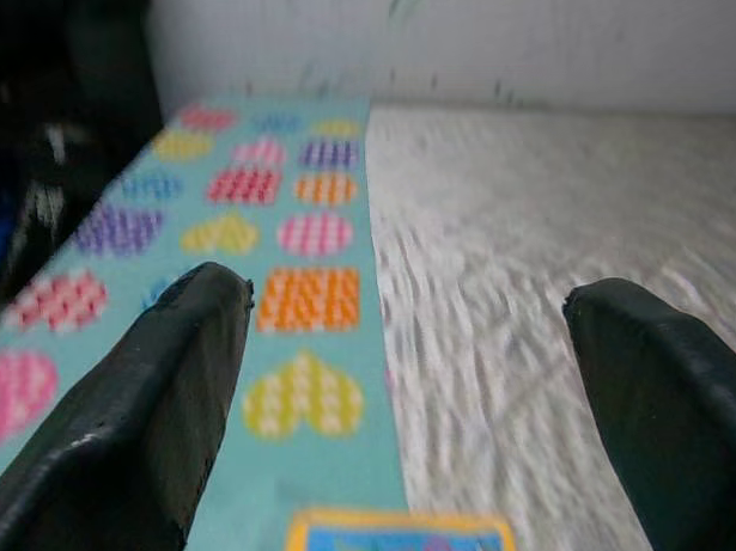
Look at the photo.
distance camera the point at (232, 233) -> About 79.8 centimetres.
Is the point at (67, 141) nearer than 70 centimetres to the camera or not? (yes/no) -> No.
How much distance separates the camera from the point at (11, 475)? -> About 5.3 centimetres.
I'd like to know which is nearer the camera: the point at (441, 146) or the point at (306, 184). -> The point at (306, 184).
